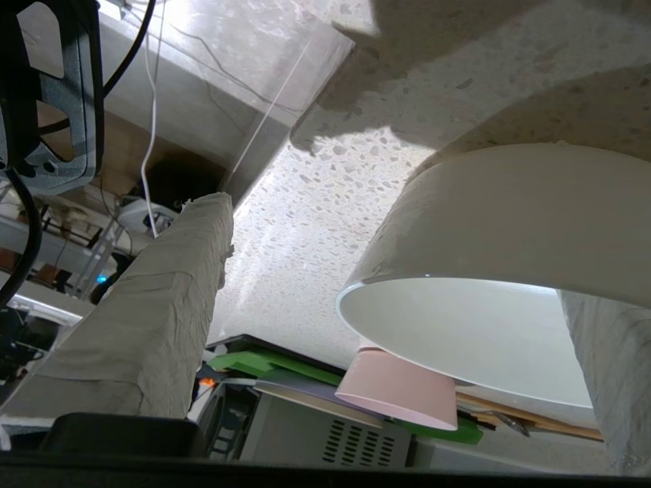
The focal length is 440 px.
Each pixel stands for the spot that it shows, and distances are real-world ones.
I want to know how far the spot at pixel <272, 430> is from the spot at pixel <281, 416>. 1.2 inches
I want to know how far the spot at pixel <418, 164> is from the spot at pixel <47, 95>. 8.0 inches
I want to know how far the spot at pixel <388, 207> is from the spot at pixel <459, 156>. 2.0 inches
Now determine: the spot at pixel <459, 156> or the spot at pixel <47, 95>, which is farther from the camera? The spot at pixel <47, 95>
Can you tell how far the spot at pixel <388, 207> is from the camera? 7.0 inches
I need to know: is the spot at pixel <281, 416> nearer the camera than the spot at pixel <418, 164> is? Nope
